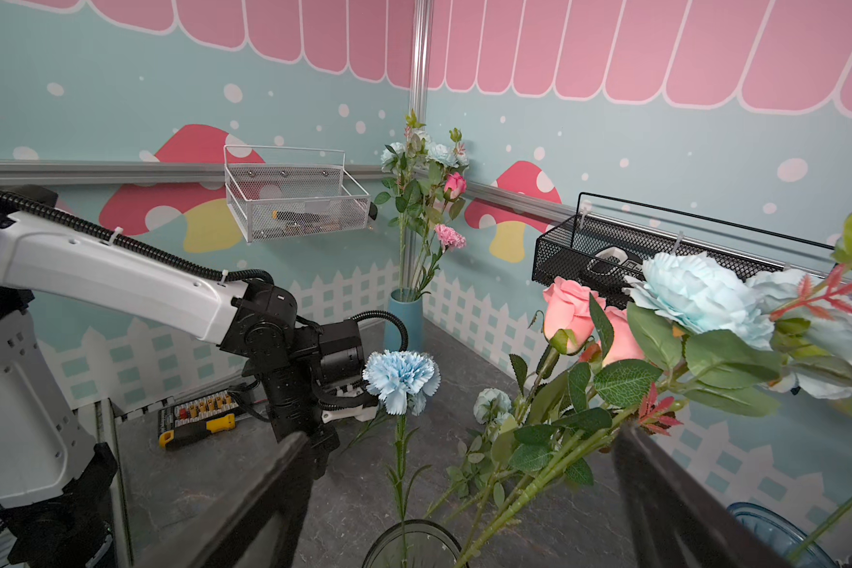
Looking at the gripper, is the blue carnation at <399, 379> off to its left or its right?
Left, no doubt.
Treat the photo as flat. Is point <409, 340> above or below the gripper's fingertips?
In the photo, point <409, 340> is above the gripper's fingertips.
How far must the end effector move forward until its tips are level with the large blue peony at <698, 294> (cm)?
9.1 centimeters from the fingertips.
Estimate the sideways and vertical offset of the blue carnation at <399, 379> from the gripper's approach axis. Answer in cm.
Move 5.3 centimeters to the left and 11.7 centimeters down.
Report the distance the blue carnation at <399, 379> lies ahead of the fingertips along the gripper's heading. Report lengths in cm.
Around 15.3 centimeters to go.
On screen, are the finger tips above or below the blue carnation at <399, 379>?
In the image, the finger tips are below the blue carnation at <399, 379>.
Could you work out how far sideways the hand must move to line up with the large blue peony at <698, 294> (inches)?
From here, 5.1 inches to the right.
